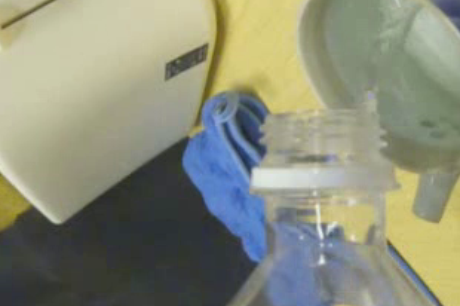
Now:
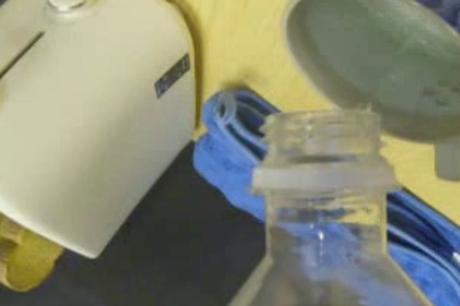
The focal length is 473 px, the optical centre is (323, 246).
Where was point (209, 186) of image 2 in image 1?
[191, 186]
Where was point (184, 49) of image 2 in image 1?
[206, 39]
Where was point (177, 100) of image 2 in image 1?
[184, 88]
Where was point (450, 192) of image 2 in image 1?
[422, 240]
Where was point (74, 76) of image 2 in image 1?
[91, 35]
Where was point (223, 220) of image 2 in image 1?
[196, 223]
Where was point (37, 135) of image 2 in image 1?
[35, 82]
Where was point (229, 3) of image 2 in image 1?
[261, 2]
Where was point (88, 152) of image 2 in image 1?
[79, 113]
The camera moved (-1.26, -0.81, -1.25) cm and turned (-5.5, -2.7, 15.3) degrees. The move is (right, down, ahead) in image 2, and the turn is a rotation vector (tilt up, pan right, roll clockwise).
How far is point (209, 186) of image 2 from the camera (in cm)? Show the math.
Same point in image 1: (191, 186)
Lens distortion: too large to triangulate
Estimated depth ≈ 44.0 cm
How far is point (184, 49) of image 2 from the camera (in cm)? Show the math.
Same point in image 1: (206, 39)
Lens distortion: too large to triangulate
Estimated depth ≈ 27.4 cm
